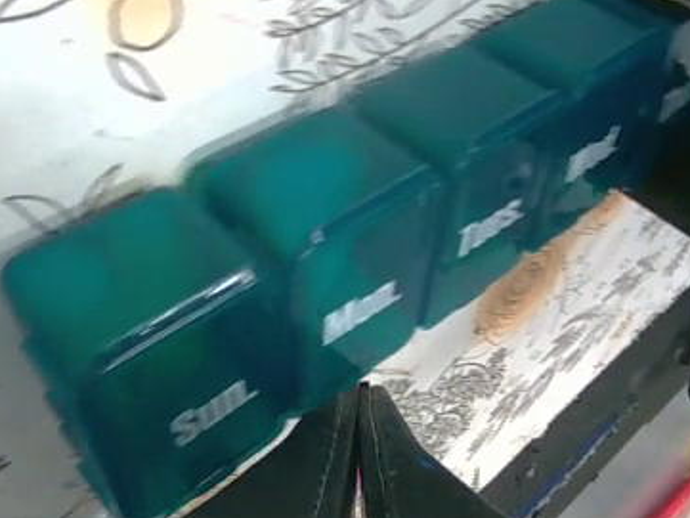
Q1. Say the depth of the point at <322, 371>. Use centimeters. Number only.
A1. 11.2

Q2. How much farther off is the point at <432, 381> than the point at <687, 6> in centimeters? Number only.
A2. 6.6

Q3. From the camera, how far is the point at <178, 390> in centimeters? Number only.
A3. 9.2

